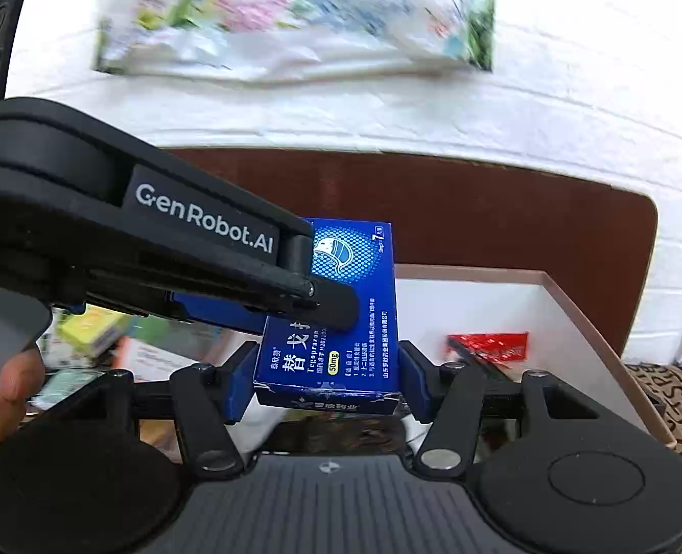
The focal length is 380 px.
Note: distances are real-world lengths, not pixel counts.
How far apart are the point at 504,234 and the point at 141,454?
1.280 feet

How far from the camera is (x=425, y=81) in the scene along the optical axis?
14.29 inches

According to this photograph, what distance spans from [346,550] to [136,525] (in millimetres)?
29

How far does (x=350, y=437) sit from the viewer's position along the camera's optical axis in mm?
222

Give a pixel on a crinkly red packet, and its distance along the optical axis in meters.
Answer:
(490, 345), 0.409 meters

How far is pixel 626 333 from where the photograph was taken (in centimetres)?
40.1

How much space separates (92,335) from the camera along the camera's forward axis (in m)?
0.33

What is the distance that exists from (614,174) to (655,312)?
241 mm

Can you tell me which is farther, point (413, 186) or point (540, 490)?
point (413, 186)

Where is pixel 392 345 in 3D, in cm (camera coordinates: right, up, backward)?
(1.8, -2.4, -13.1)

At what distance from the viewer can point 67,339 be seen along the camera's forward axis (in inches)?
13.52

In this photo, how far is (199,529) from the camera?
0.04m

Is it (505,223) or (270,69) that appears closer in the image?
(270,69)

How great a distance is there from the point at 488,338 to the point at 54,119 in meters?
0.43

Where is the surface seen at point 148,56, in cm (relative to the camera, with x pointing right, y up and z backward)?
(-21.5, 24.4, -33.6)

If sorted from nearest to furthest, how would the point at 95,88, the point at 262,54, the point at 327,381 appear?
the point at 327,381
the point at 262,54
the point at 95,88

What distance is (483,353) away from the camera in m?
0.41

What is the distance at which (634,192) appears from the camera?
1.131 ft
